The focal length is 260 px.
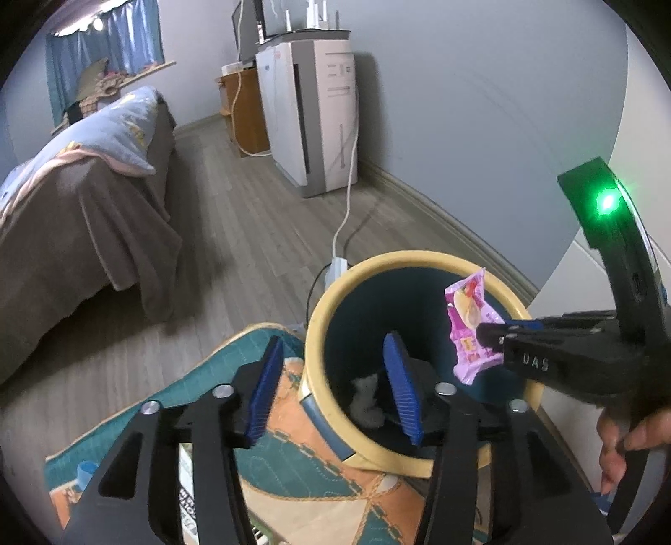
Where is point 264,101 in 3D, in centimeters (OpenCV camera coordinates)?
(-29.2, -71.6, 84.7)

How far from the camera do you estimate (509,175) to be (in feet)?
1.477

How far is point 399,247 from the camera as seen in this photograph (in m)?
0.712

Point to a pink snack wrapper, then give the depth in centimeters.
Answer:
[468, 323], 20.1 centimeters

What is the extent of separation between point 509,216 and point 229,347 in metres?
0.620

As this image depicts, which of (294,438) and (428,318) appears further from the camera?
(428,318)

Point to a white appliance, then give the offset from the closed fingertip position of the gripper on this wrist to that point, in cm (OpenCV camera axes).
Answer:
[318,117], offset (-5.6, -54.4, 58.1)

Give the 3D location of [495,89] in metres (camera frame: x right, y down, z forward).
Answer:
(0.339, -0.400, 0.360)

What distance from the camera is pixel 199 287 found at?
649 millimetres

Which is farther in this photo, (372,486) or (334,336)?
(334,336)

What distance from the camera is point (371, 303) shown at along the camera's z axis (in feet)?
1.076

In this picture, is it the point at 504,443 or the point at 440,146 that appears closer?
the point at 504,443

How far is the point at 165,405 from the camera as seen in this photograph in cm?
20.9

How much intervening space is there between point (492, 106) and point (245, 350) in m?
0.644

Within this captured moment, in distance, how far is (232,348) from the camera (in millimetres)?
263

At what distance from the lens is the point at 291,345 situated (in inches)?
11.47

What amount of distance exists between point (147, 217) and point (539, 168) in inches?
36.70

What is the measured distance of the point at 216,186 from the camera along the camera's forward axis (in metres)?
1.055

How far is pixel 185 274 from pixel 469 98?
0.903 meters

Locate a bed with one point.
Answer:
(71, 218)
